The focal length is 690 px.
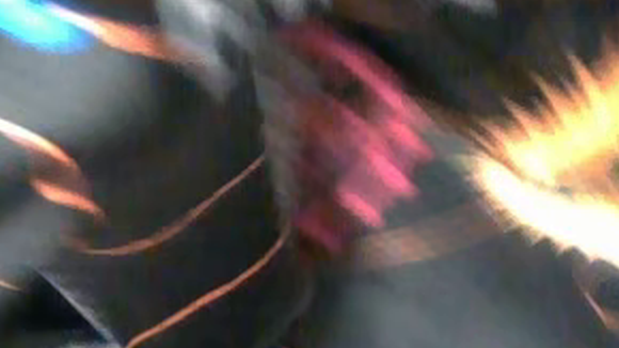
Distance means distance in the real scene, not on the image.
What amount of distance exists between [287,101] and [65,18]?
3.7 centimetres

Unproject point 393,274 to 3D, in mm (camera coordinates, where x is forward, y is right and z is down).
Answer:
(119, 13, 17)

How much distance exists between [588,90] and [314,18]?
0.041 meters

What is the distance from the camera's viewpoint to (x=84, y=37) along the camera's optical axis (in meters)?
0.105

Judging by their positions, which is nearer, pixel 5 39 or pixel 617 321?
pixel 5 39

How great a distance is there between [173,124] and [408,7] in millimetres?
40

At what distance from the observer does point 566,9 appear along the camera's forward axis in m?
0.106

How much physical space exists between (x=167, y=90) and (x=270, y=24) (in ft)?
0.063

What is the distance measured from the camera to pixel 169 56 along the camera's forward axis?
0.106 m

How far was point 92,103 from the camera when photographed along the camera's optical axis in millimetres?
108

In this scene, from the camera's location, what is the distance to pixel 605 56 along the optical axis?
108 millimetres

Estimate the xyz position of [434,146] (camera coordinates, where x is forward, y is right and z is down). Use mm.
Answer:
(110, 18, -4)

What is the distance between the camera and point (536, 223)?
0.117 m

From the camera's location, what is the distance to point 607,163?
0.372 ft

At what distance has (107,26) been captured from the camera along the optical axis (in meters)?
0.104

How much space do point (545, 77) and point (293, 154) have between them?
0.038 m

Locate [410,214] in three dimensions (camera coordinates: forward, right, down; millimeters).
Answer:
(115, 15, 6)

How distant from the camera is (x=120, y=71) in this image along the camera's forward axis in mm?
107
